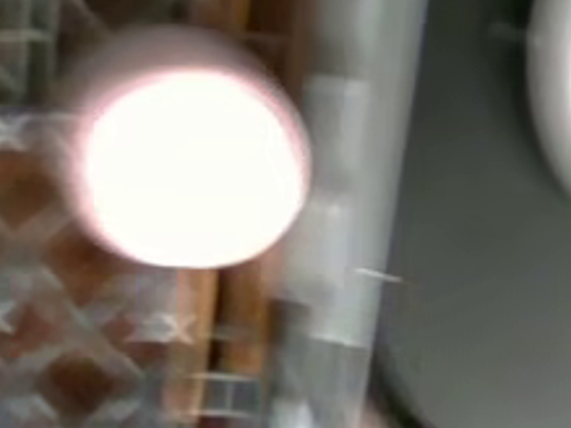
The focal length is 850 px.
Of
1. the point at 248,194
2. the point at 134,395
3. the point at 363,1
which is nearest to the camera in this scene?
the point at 248,194

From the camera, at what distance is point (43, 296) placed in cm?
33.3

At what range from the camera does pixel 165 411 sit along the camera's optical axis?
1.137 ft

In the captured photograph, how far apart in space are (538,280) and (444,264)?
44 millimetres

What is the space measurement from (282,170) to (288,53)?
10.0 centimetres

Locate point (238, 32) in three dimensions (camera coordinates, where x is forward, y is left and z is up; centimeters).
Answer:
(31.9, 1.8, 6.7)

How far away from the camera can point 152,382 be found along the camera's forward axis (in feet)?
1.13

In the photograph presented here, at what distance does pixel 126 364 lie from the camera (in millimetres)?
342

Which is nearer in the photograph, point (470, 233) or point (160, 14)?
point (160, 14)

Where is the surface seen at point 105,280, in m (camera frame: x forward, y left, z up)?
(0.335, 0.072, -0.027)

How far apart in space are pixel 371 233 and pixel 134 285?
0.12 meters

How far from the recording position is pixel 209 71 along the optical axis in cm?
22.4

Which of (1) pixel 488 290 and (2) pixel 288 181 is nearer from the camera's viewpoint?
(2) pixel 288 181

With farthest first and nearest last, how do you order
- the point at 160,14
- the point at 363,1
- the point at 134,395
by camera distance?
the point at 134,395 → the point at 160,14 → the point at 363,1

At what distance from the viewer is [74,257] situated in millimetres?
332

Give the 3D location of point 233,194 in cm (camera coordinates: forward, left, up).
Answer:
(23.1, 1.4, 0.5)

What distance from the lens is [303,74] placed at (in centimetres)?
31.2

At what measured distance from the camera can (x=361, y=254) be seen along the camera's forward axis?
0.25 meters

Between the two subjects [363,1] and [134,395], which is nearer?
[363,1]

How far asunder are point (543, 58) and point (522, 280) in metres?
0.10

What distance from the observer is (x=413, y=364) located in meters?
0.37

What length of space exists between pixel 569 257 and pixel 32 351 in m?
0.23

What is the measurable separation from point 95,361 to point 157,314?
33mm
